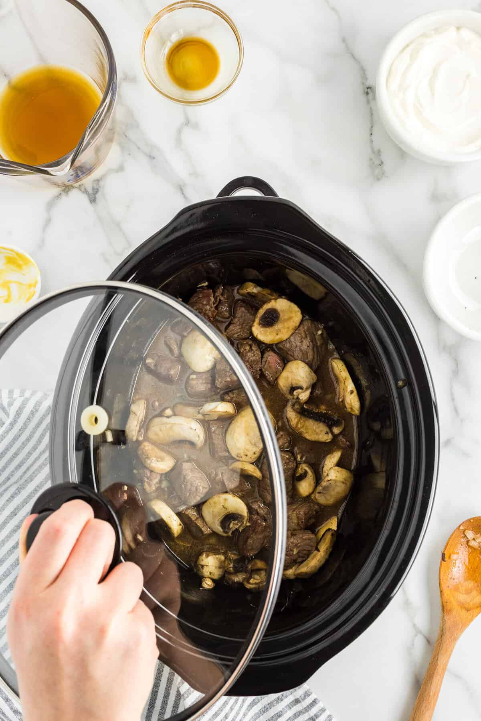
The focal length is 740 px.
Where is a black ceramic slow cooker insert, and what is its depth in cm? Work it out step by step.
Pixel: (382, 419)
Edges: (249, 177), (360, 631)
Size in the image = sqrt((360 - 249)**2 + (631 - 177)**2) = 467 px
Actual size ~ 32.1 cm
Distance = focal length * actual size / size in the image = 740 * 32.1 / 467 = 50.9 cm
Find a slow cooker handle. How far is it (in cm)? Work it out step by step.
Pixel: (65, 496)
Edges: (35, 500), (120, 525)
Size in the image = sqrt((120 - 35)**2 + (525 - 500)**2) = 89 px
Actual size ~ 4.8 cm
Distance = focal length * actual size / size in the image = 740 * 4.8 / 89 = 39.9 cm
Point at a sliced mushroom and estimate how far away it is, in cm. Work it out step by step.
Pixel: (345, 387)
Edges: (335, 358), (355, 414)
Size in the image = sqrt((355 - 335)**2 + (414 - 358)**2) = 59 px
Actual size ~ 4.5 cm
Distance = focal length * actual size / size in the image = 740 * 4.5 / 59 = 56.4 cm
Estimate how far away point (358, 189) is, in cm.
60.9
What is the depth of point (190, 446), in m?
0.455
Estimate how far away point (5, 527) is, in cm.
46.6
